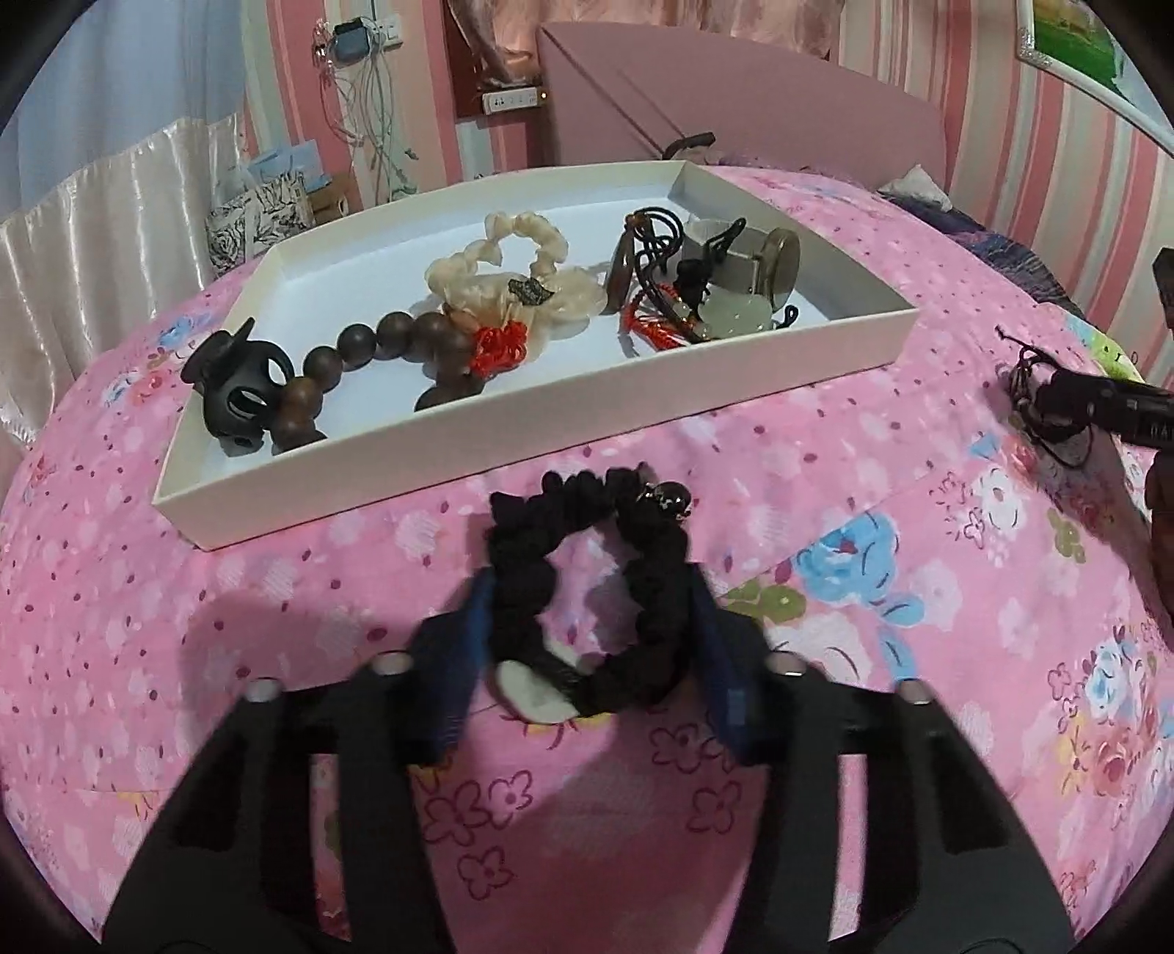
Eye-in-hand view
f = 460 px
Determine the 3D coordinates of the black scrunchie in the camera frame, defined as x right, y down, z forward, and express them in inches.
(-0.6, 0.6, 4.7)
